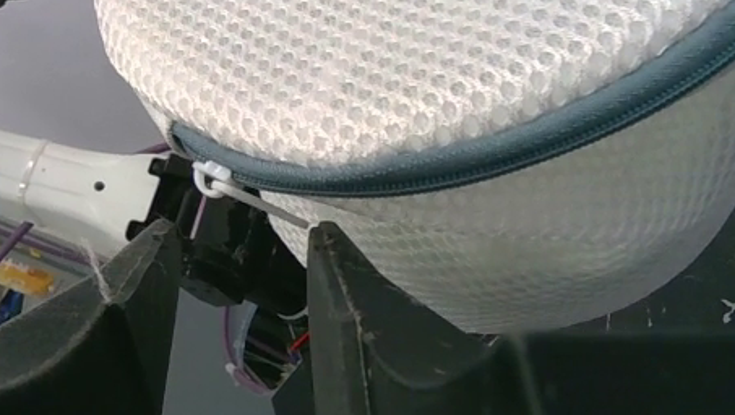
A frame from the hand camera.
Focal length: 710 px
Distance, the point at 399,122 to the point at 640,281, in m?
0.072
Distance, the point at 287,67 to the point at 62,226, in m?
0.372
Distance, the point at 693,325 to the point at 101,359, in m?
0.293
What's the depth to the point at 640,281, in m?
0.159
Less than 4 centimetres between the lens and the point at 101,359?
no
